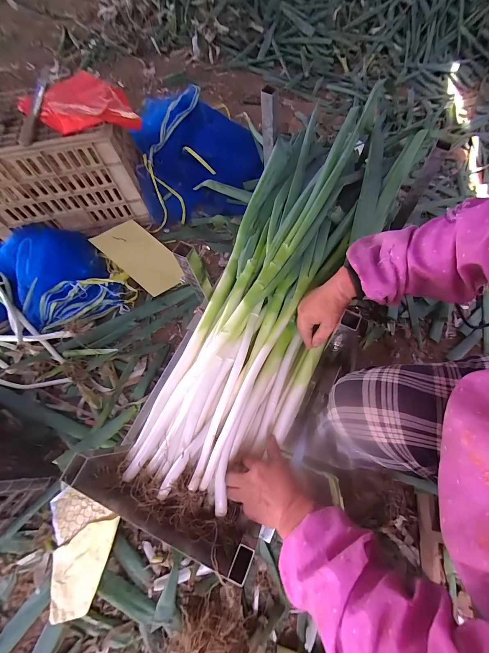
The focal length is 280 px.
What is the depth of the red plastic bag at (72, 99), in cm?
81.1
